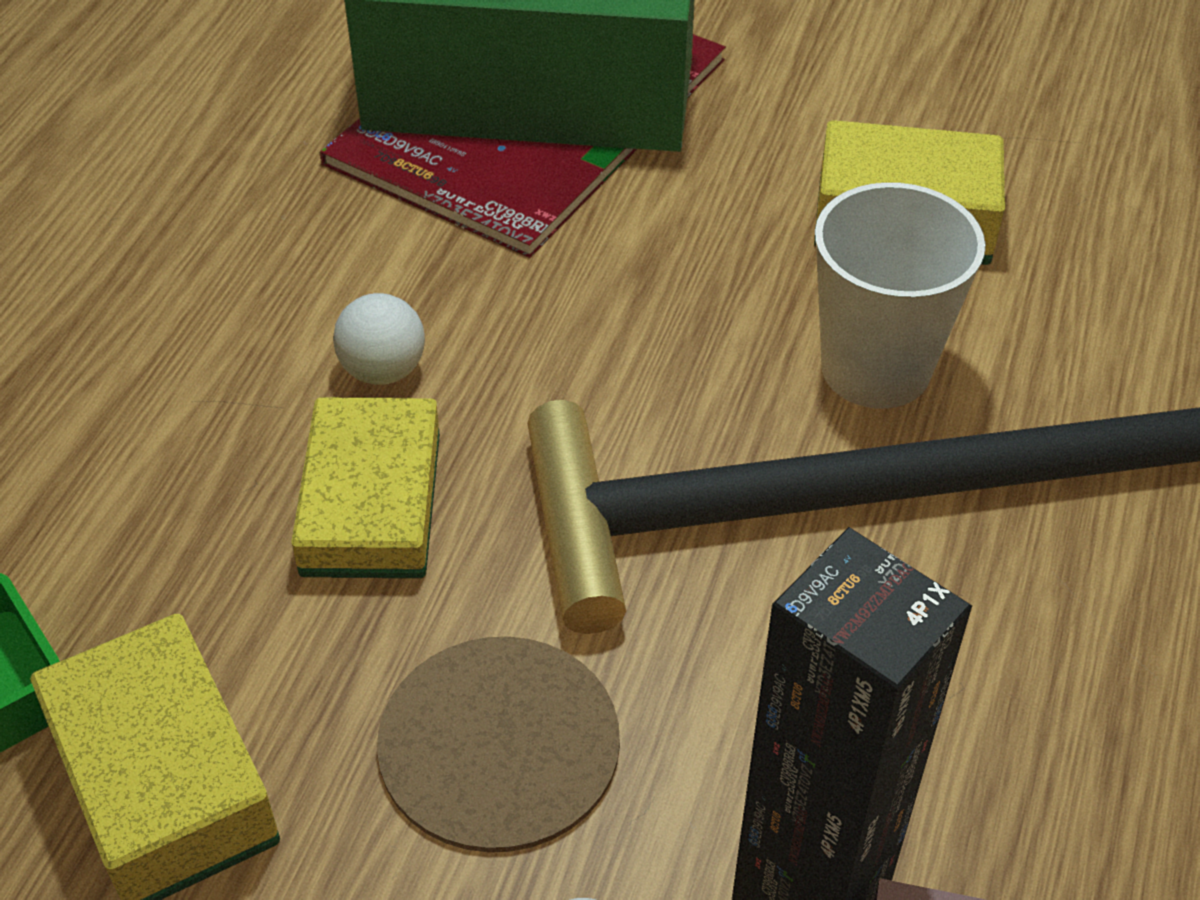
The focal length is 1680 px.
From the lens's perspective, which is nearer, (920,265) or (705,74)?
(920,265)

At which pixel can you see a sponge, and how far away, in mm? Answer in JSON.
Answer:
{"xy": [367, 489], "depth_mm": 725}

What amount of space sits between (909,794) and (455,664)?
0.21 metres

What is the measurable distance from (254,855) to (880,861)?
0.24 m

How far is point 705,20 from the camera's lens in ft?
3.25

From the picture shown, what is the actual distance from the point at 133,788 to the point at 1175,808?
39.7 cm

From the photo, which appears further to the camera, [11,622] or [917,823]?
[11,622]

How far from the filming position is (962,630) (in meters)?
0.49

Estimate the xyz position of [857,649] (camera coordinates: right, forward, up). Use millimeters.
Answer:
(72, 472, -56)

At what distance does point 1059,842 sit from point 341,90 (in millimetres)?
567

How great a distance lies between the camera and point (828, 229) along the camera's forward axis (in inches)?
29.90

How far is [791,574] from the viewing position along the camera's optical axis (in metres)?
0.73

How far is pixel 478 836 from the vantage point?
0.64 meters

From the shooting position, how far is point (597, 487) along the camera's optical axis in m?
0.72

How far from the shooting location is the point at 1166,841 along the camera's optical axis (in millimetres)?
644

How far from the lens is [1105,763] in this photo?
66.6cm

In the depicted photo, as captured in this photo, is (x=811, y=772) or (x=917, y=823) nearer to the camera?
(x=811, y=772)

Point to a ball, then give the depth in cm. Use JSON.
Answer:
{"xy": [378, 339], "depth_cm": 76.8}

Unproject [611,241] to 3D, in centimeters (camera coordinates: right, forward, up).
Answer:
(0.6, 86.5, 10.8)
